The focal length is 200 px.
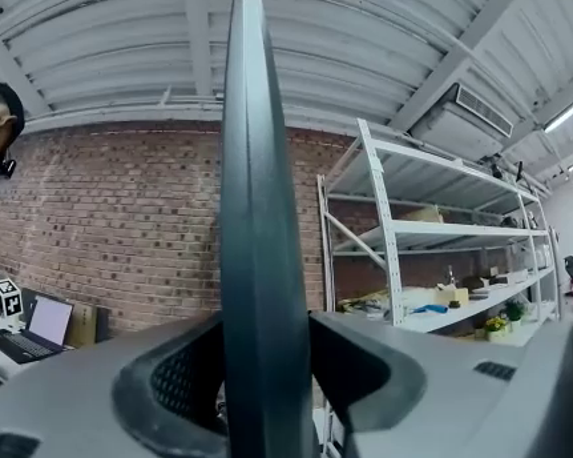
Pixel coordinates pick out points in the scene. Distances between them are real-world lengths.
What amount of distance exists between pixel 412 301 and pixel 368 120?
1913 mm

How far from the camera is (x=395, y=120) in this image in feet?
6.191

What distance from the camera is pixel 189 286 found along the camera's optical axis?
113.1 cm

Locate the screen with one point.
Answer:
(49, 320)

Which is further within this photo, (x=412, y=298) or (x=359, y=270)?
(x=359, y=270)

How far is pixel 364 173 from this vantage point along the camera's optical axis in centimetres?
118.2

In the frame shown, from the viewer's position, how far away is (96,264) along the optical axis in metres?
0.992

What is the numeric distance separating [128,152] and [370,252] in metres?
1.814

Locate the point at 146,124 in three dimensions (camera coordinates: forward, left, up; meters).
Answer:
(1.333, 1.177, 0.890)

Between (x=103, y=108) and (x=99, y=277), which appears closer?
(x=99, y=277)

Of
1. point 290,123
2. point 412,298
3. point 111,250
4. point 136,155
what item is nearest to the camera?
point 412,298

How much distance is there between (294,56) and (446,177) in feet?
4.793

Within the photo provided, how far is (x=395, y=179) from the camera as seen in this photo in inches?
48.73

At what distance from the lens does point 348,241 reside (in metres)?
1.141

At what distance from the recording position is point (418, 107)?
1.582 meters

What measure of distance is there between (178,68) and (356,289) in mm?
2267

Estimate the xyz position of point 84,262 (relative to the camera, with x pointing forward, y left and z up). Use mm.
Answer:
(965, 1356, -256)

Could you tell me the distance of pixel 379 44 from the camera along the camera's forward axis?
1.162m
